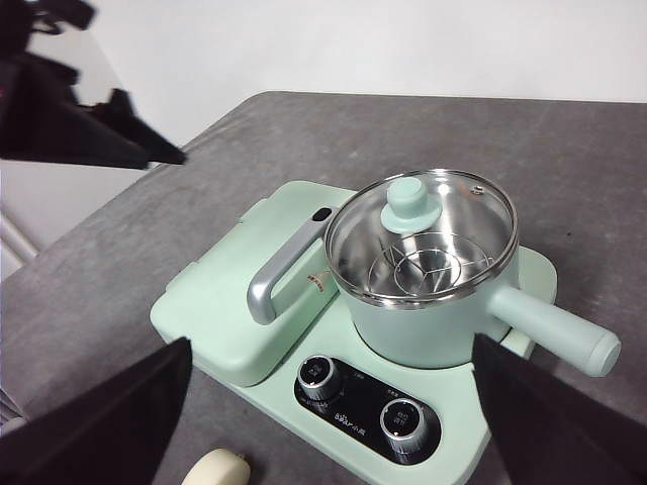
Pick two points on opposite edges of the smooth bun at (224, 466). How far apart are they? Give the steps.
True size ~ 5.0 cm
Endpoints: (192, 466), (250, 466)
Size in pixels = 250 - 192 = 58 px
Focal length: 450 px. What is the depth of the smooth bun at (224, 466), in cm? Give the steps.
Depth = focal length * true size / size in pixels = 450 * 5.0 / 58 = 38.8 cm
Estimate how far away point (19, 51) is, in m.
0.260
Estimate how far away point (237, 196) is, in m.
0.783
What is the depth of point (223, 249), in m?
0.533
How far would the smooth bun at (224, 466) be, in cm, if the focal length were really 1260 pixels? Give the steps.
Depth = focal length * true size / size in pixels = 1260 * 5.0 / 58 = 108.6 cm
